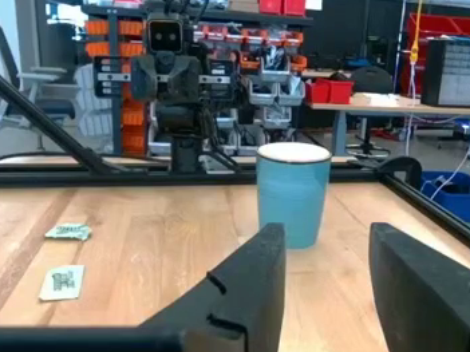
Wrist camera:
Q1. Distance from the jaw tips to the blue cup along the approach axis?
A1. About 370 millimetres, forward only.

